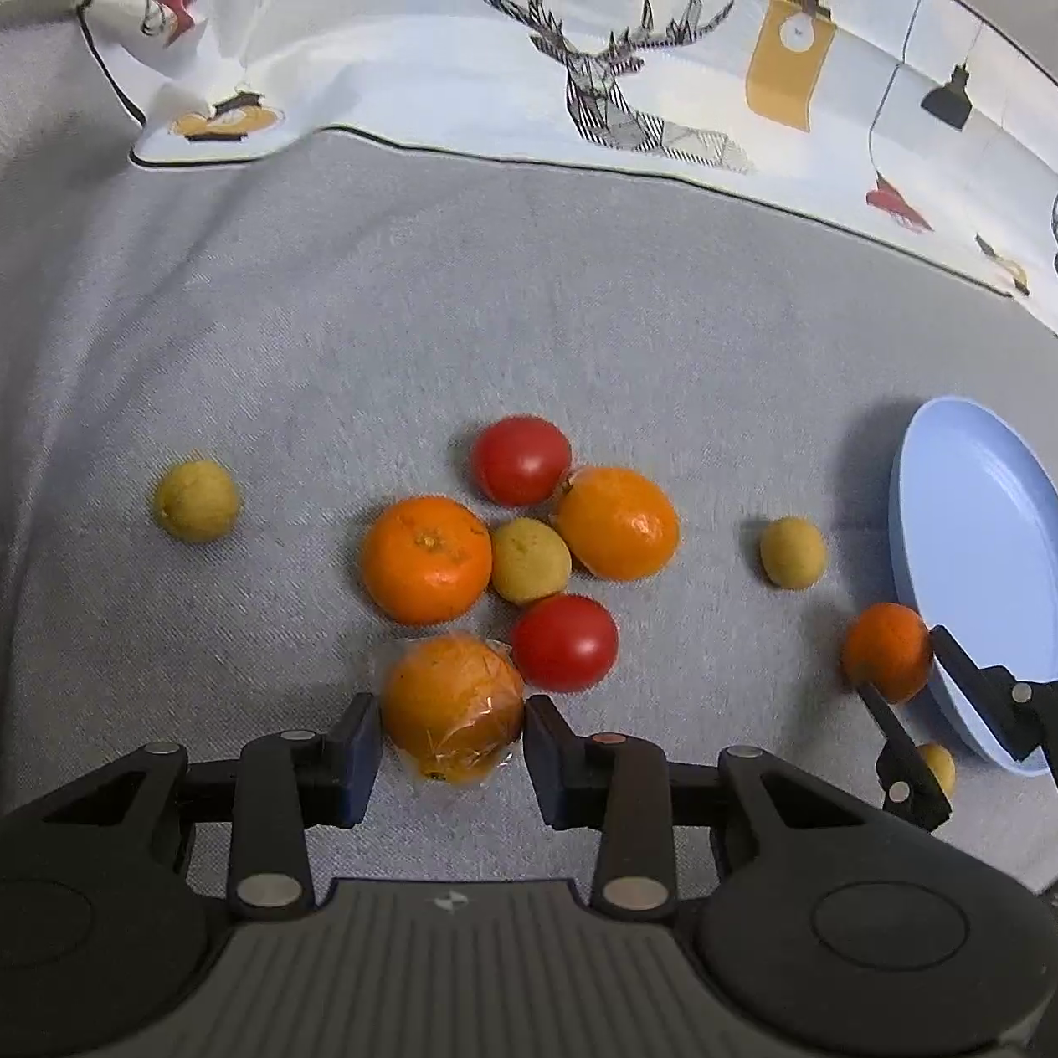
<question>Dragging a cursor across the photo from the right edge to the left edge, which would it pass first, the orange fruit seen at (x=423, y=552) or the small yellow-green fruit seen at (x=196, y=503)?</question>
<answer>the orange fruit</answer>
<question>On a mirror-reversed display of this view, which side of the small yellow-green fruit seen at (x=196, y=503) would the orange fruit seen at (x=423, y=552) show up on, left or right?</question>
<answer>left</answer>
